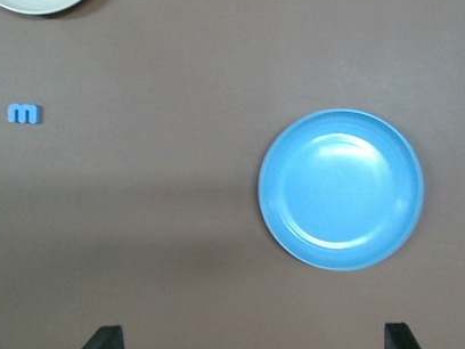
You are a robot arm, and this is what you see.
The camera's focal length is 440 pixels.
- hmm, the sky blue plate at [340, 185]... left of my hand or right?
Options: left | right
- right
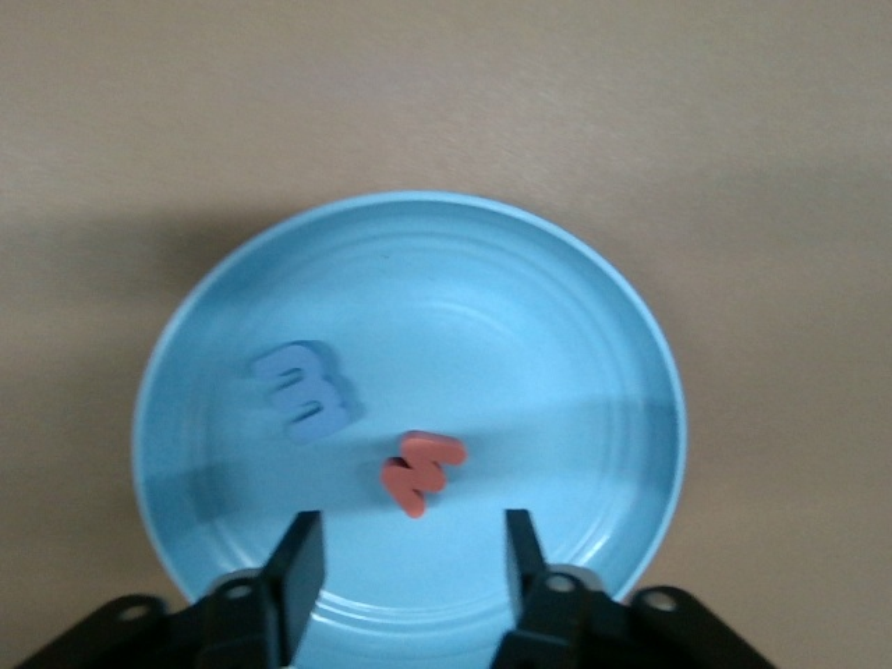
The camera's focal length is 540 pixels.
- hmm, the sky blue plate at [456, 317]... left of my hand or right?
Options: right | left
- right
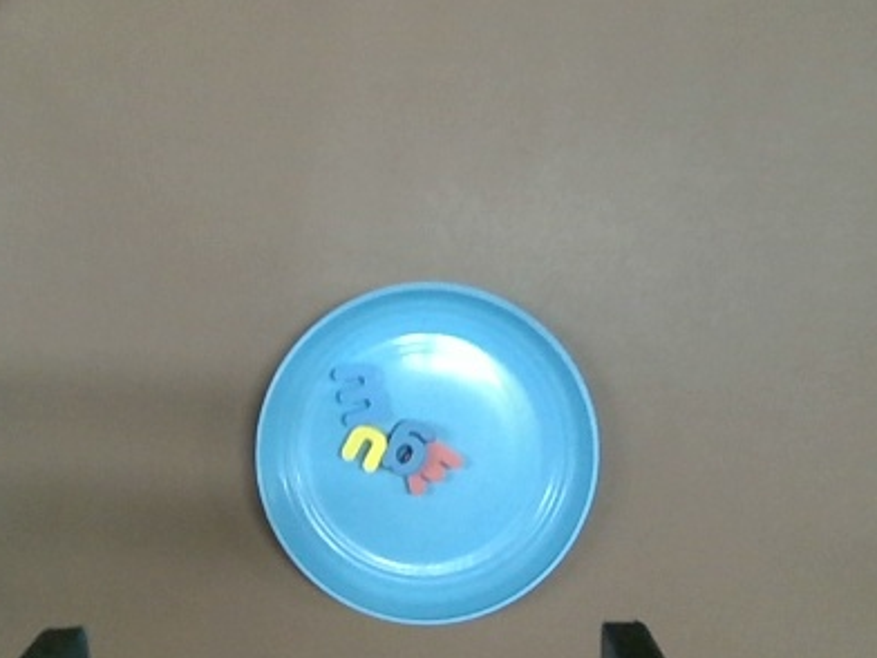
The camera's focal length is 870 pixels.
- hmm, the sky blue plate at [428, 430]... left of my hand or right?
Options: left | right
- right
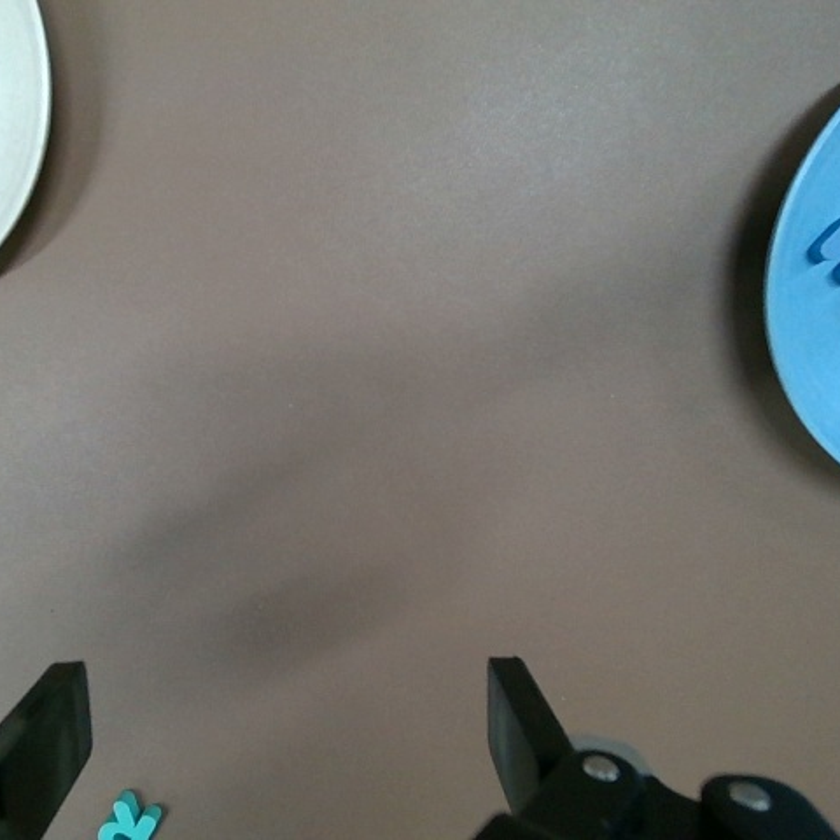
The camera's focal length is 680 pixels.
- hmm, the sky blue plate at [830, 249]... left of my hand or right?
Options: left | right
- right
